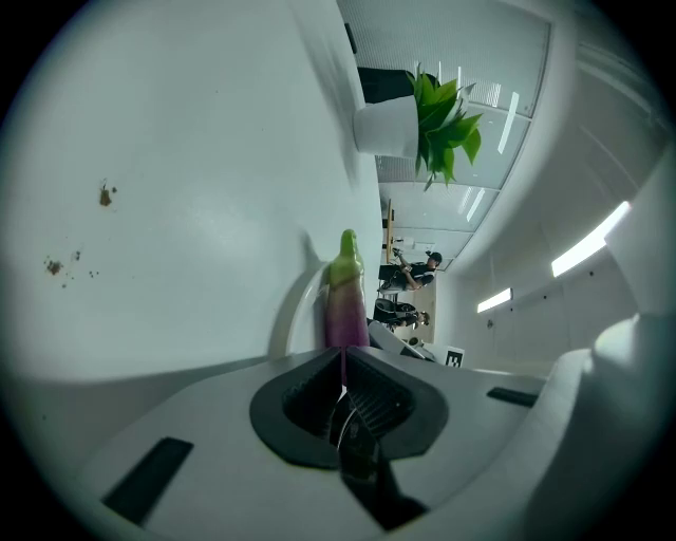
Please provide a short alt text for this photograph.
A fisheye view from a gripper shows a white surface with a purple and green object and a potted plant, with people in the background.
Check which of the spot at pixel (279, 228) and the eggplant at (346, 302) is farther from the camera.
the eggplant at (346, 302)
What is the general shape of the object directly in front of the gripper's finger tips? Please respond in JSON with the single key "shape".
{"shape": "elongated"}
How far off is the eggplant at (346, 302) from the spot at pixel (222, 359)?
approx. 9.7 centimeters
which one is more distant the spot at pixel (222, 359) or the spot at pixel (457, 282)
the spot at pixel (457, 282)
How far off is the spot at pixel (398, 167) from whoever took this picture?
approx. 183.5 centimeters
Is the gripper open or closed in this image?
The gripper appears to be closed or nearly closed, as the tips of its dark fingers come together.
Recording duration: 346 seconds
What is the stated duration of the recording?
346 seconds
